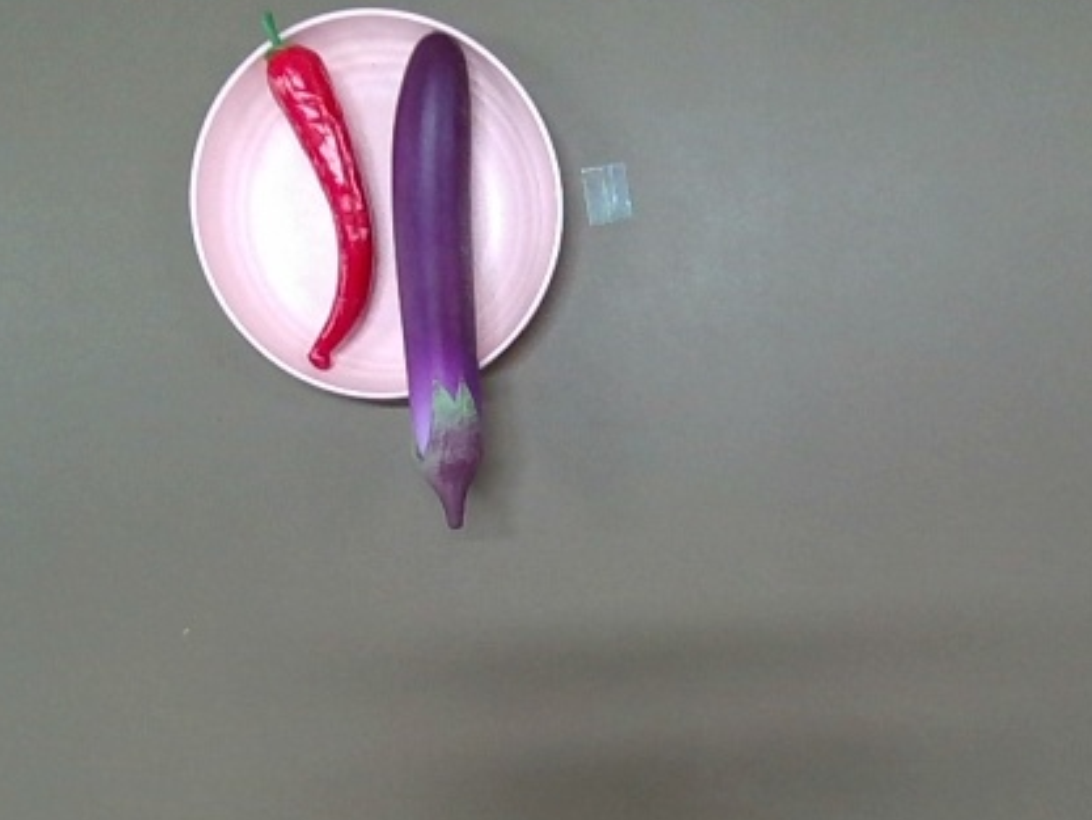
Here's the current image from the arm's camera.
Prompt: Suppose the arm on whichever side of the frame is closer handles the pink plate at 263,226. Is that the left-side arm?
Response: yes

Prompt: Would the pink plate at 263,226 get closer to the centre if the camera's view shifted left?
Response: yes

